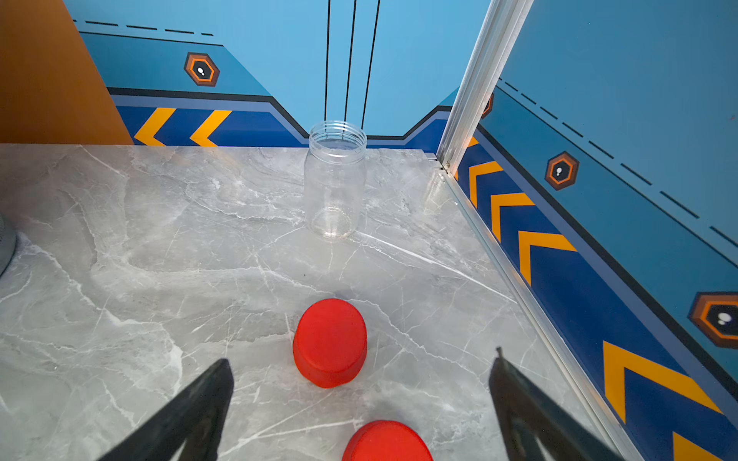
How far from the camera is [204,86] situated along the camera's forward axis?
40.4 centimetres

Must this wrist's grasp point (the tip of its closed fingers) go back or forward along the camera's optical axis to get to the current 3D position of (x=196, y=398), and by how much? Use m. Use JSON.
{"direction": "back", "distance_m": 0.020}

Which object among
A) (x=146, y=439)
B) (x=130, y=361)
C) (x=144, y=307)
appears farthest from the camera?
(x=144, y=307)

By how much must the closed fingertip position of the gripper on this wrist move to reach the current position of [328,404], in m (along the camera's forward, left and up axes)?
(0.132, 0.029, -0.097)

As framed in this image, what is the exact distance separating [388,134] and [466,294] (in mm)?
335

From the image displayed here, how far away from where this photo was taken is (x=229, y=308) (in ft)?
0.89

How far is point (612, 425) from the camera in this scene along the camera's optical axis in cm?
28.3

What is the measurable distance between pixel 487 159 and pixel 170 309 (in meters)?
0.51

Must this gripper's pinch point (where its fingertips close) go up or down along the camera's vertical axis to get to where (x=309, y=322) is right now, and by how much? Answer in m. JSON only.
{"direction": "down", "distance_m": 0.034}

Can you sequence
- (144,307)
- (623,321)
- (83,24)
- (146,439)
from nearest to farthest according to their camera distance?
(146,439), (144,307), (623,321), (83,24)

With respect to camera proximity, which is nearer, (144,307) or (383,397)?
(383,397)

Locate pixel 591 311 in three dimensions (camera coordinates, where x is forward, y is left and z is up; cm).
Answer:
(31.8, -28.4, -10.0)

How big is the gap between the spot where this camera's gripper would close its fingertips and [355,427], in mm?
166

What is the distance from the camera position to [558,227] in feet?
1.16

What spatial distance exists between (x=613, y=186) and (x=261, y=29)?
0.49m

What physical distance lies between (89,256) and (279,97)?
32.4 centimetres

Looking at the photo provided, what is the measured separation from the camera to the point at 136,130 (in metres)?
0.43

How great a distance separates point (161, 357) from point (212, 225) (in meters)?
0.15

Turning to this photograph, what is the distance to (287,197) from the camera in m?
0.39

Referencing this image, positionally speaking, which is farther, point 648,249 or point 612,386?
point 612,386

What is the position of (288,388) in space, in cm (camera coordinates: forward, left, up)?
(23.1, 6.5, -13.7)

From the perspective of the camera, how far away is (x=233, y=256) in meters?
0.31

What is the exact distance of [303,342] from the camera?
0.755 ft

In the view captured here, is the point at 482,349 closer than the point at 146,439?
No

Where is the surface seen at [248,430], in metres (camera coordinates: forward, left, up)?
(0.208, 0.091, -0.154)

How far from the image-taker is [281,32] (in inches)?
14.95

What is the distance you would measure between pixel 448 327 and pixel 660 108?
11.36 inches
